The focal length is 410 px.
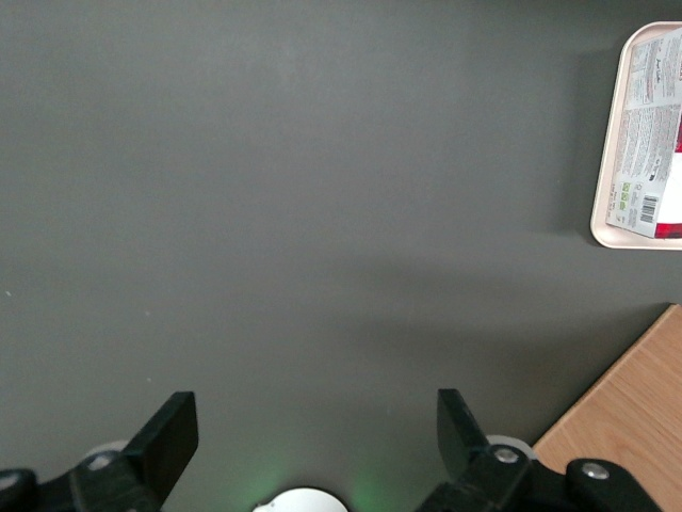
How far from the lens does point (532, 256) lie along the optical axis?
0.56 metres

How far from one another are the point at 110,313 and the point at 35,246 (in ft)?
0.46

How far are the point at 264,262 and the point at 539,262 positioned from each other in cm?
37.8

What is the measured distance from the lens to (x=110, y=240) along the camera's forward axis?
584 mm

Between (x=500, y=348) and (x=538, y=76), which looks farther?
(x=500, y=348)

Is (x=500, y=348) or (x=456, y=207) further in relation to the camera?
(x=500, y=348)

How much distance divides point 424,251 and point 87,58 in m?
0.50

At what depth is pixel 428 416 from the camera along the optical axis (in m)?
0.63

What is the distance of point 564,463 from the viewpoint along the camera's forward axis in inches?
22.24

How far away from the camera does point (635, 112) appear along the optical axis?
19.19 inches

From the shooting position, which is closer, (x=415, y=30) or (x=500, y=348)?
(x=415, y=30)

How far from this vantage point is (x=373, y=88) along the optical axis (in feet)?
1.68

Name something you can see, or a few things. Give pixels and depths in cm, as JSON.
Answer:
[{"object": "cabinet", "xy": [639, 416], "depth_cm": 51.1}]

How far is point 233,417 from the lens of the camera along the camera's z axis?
651 millimetres

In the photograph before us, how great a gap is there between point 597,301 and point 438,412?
52.9 centimetres

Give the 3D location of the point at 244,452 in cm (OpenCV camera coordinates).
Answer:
(-16.2, 31.0, 66.8)

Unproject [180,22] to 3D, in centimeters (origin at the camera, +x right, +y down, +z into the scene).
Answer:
(-20.1, -29.3, 50.5)

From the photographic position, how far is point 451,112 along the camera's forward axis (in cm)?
51.5
